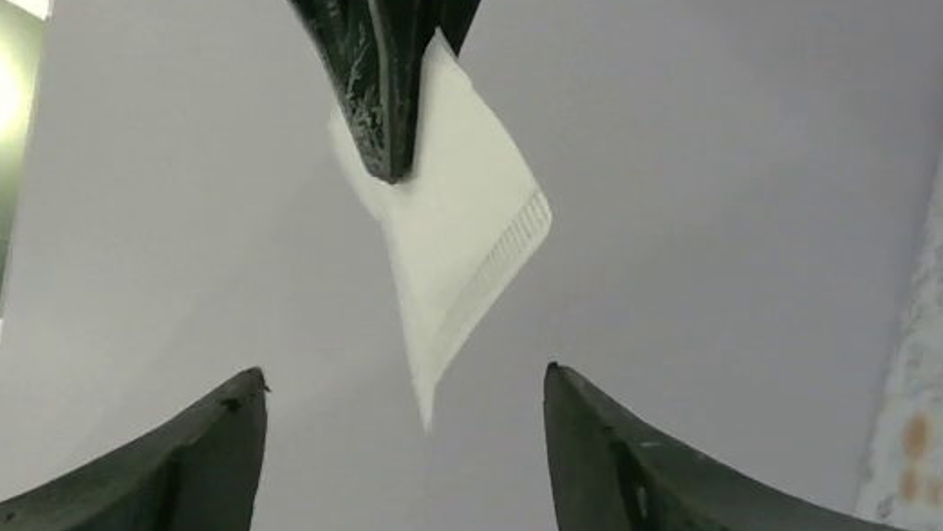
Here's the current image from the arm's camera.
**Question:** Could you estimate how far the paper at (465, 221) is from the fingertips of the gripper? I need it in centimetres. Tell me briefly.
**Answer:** Roughly 3.7 centimeters.

